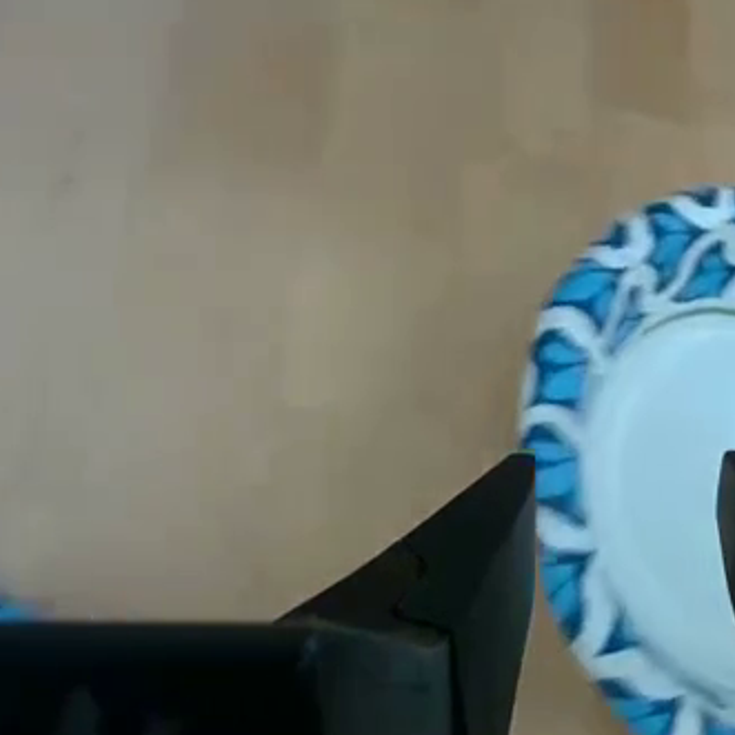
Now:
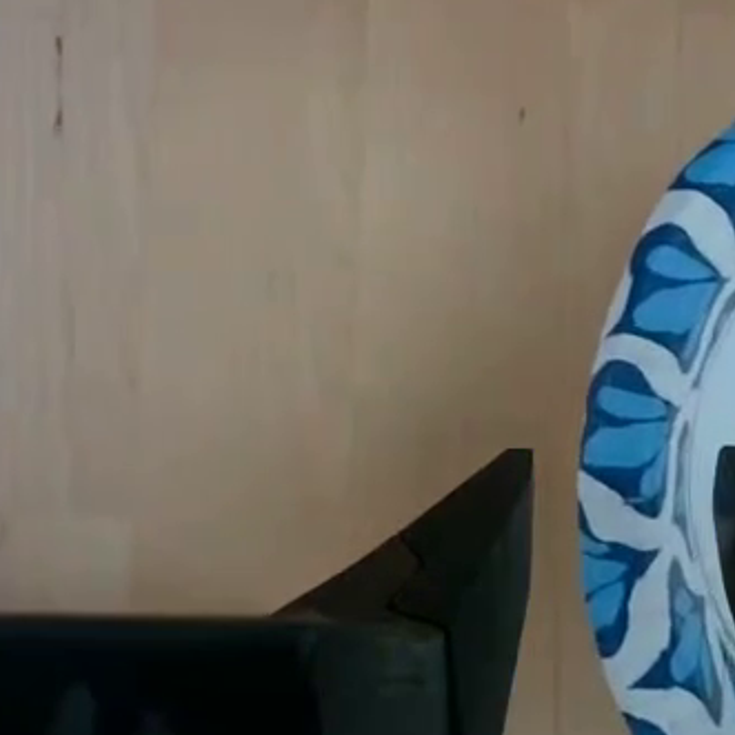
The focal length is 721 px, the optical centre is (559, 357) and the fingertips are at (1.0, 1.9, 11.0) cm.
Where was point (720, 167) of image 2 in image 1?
[577, 290]
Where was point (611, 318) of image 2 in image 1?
[525, 395]
